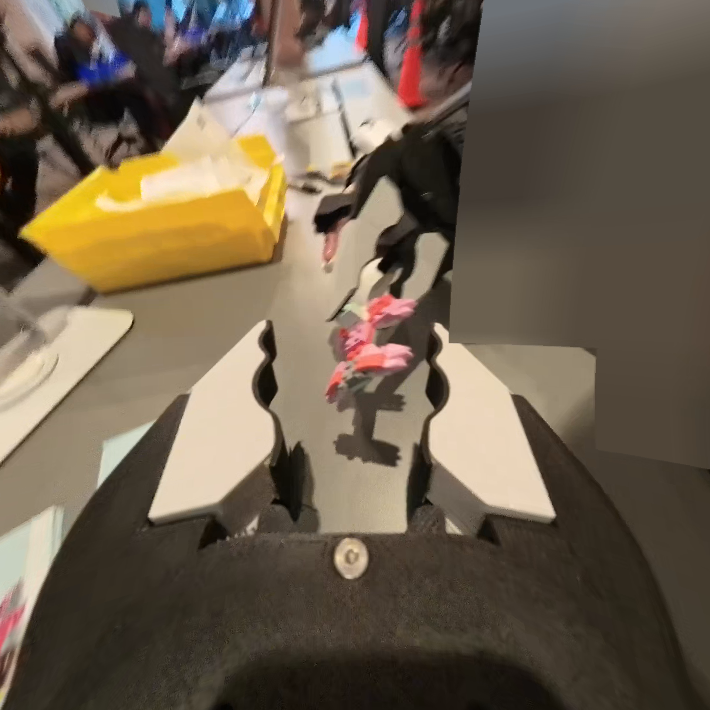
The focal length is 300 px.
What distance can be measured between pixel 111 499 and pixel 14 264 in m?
3.335

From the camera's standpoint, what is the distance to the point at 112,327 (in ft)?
1.230

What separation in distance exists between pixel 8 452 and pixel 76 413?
0.189ft

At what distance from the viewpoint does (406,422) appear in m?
0.239

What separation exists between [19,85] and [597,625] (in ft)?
10.605

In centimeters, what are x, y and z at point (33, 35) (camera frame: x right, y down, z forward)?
(-414.3, -411.5, 383.8)

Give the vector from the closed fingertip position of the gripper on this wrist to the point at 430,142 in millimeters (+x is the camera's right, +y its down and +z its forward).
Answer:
(54, -136, 60)

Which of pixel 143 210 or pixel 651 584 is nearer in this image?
pixel 651 584

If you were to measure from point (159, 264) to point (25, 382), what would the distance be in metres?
0.199

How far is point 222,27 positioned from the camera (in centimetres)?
430.3

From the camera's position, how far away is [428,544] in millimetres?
52

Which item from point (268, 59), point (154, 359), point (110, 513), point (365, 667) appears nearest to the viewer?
point (365, 667)

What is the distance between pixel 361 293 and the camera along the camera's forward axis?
339 mm

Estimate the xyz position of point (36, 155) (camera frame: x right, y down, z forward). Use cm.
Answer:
(-183.0, -114.3, 171.0)

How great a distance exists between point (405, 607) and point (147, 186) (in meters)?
0.522

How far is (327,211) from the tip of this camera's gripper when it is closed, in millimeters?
103

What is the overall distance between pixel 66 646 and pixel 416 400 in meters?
0.227

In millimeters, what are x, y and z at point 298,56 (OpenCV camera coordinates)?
(-299, -1575, 1569)

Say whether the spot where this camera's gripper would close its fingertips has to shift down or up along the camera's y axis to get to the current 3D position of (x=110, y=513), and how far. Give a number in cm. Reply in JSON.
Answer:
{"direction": "down", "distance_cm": 4.7}

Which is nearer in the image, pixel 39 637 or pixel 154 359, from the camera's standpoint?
pixel 39 637

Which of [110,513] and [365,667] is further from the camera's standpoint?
[110,513]

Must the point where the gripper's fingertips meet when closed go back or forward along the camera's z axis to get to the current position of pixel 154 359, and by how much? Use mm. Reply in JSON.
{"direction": "forward", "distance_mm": 180}

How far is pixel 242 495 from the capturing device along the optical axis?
0.064 metres

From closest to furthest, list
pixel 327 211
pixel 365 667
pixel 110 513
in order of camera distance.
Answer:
pixel 365 667 < pixel 110 513 < pixel 327 211

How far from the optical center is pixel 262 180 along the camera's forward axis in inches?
17.67

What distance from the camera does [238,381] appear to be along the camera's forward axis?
0.095 metres

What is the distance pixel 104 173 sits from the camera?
48.5cm
